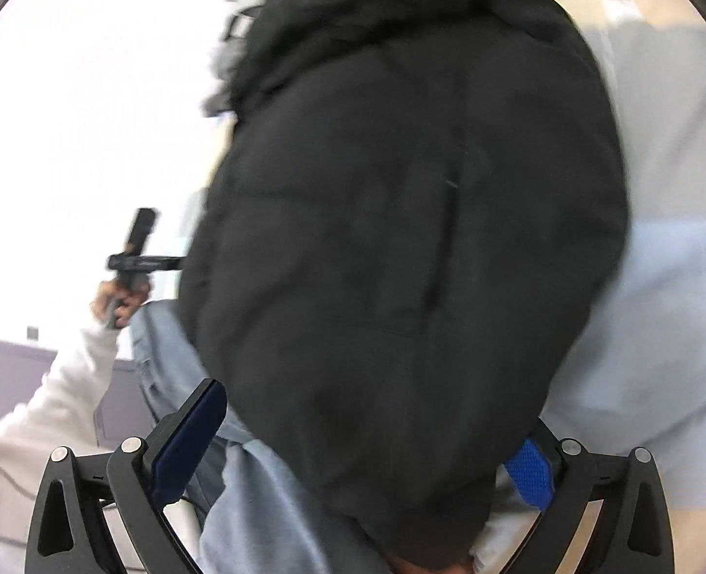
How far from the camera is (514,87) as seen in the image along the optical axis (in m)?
0.118

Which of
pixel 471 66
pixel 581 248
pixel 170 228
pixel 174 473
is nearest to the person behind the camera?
pixel 174 473

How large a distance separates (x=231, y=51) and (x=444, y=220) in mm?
1001

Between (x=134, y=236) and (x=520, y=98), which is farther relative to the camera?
(x=134, y=236)

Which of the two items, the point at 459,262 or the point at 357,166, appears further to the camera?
the point at 357,166

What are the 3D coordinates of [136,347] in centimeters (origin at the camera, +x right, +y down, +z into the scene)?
(-35.2, 9.6, 38.8)

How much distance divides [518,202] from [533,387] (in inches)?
2.87

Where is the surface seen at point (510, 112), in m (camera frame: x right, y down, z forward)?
(0.079, -0.088, 0.117)

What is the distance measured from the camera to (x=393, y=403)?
123mm

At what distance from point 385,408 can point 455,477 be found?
0.044 m

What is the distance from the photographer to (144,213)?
0.366 m

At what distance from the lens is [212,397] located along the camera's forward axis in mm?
102

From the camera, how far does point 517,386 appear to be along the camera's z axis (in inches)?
3.61

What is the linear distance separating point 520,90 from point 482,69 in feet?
0.115

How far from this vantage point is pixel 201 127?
4.285 feet

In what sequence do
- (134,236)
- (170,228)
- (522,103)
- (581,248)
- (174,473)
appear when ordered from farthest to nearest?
(170,228), (134,236), (522,103), (581,248), (174,473)

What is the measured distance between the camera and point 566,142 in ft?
0.307

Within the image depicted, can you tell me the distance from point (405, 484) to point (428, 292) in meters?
0.088

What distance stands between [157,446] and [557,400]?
164 mm

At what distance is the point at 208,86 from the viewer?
1.259 meters

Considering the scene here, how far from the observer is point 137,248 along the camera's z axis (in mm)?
367

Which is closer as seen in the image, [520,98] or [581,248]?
[581,248]

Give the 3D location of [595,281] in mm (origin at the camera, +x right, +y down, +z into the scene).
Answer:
(95, -3, 88)
